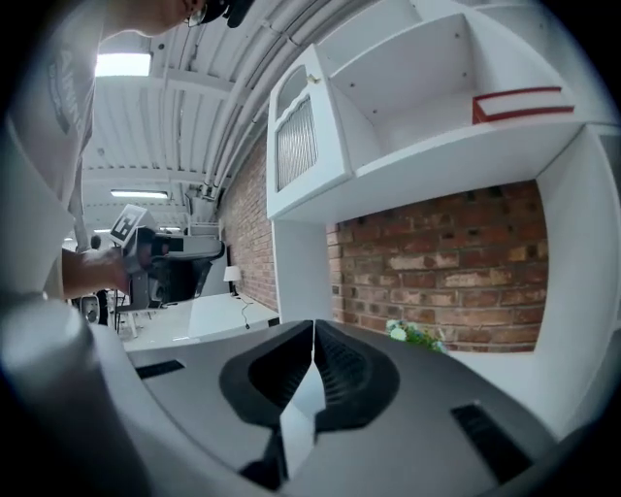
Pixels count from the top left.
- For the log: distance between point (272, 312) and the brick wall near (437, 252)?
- Approximately 108.4 cm.
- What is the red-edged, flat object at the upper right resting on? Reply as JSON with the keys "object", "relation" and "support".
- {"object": "red-edged flat object", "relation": "on", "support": "white cabinet shelf"}
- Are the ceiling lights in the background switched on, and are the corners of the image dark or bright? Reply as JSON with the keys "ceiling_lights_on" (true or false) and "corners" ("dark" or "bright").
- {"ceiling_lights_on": true, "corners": "dark"}
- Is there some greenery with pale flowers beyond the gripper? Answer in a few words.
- Yes, there is.
